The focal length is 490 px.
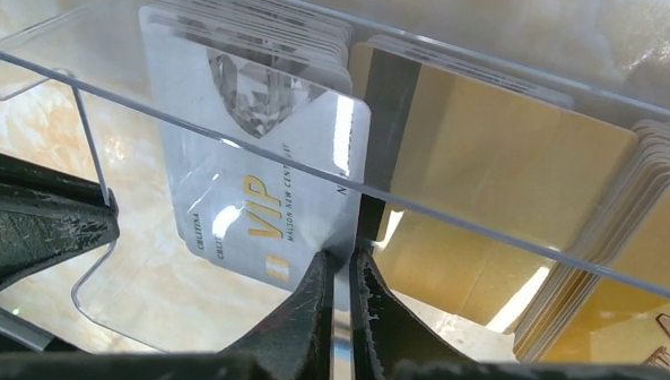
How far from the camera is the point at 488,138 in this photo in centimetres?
12.3

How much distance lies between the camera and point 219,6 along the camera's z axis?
0.124 metres

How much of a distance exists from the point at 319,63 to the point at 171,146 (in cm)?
5.7

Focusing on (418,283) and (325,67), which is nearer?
(325,67)

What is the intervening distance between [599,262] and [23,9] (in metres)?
0.199

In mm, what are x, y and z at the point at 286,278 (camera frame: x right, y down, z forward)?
(-16, 29, 161)

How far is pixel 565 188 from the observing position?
12.3cm

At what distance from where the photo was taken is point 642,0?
0.102m

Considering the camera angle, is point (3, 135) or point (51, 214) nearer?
point (51, 214)

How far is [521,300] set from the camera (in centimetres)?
15.4

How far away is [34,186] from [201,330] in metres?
0.164

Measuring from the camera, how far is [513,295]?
15.4cm

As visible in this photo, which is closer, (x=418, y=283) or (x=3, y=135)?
(x=418, y=283)

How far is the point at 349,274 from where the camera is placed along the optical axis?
4.63 inches

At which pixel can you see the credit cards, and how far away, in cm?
(512, 174), 12.7 cm

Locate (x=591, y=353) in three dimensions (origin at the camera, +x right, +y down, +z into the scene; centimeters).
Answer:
(7.1, 4.5, 13.1)

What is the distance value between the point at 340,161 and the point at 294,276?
54 millimetres

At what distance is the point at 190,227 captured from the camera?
0.162 m
